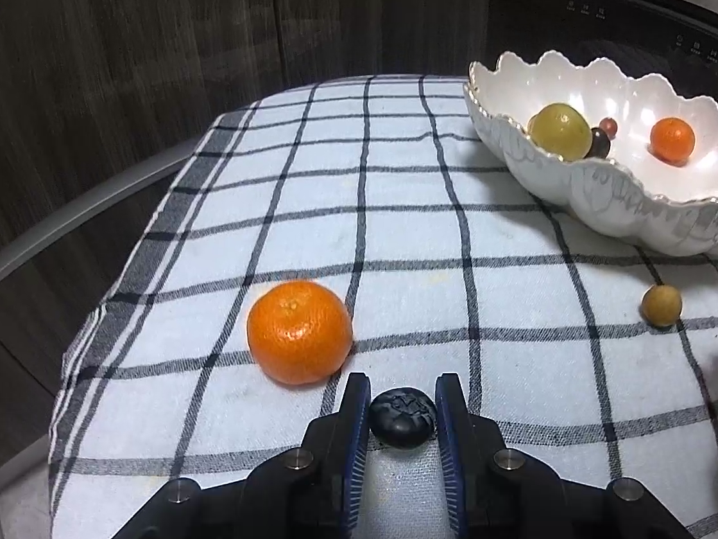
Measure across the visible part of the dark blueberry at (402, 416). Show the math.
Actual span ≈ 1.9 cm
Endpoints: (402, 387), (402, 448)
Span in pixels = 448 − 387 = 61 px
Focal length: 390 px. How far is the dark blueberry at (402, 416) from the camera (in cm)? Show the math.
Distance = focal length × actual span / span in pixels = 390 × 1.9 / 61 = 12.1 cm
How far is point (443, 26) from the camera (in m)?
0.62
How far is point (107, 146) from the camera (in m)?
0.38
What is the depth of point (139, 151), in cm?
41.8
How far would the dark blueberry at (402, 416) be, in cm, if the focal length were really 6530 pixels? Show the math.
Distance = focal length × actual span / span in pixels = 6530 × 1.9 / 61 = 203.4 cm
